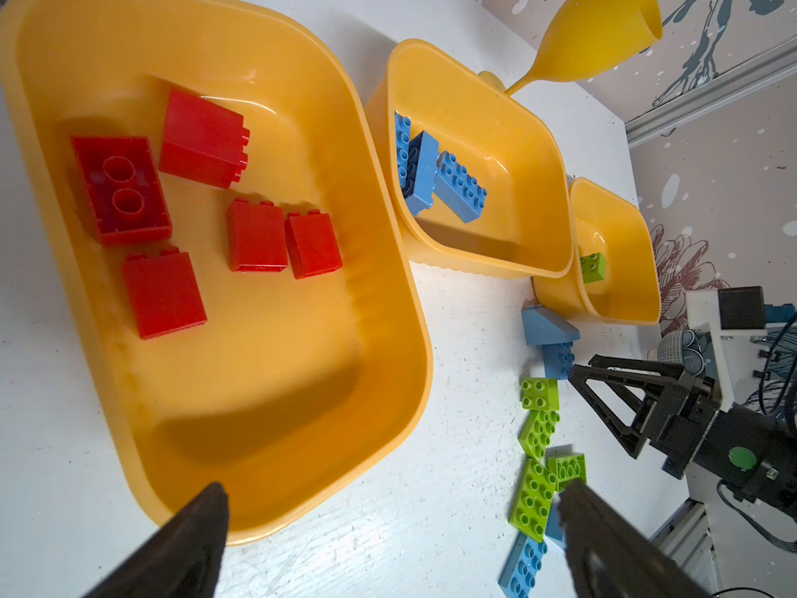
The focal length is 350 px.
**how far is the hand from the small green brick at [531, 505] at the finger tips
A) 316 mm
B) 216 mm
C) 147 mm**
A) 316 mm

